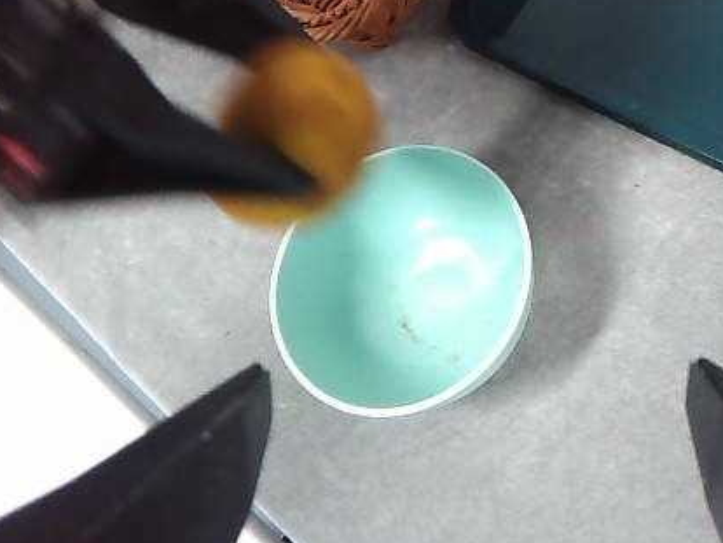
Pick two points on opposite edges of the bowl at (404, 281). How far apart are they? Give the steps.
Physical size ≈ 11.7 cm
Opposite edges: (302, 384), (511, 193)
Size in the image = √((511 - 302)² + (384 - 193)²) = 283 px
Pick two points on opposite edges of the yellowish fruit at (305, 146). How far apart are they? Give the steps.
Physical size ≈ 4.5 cm
Opposite edges: (224, 106), (358, 173)
Size in the image = √((358 - 224)² + (173 - 106)²) = 150 px
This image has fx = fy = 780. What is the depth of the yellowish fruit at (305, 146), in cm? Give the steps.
Distance from the camera = focal length × physical size / size in the image = 780 × 4.5 / 150 = 23.4 cm
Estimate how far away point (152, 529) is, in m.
0.09
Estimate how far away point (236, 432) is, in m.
0.11
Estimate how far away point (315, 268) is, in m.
0.36
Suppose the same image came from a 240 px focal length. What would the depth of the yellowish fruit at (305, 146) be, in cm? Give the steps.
Distance from the camera = focal length × physical size / size in the image = 240 × 4.5 / 150 = 7.2 cm
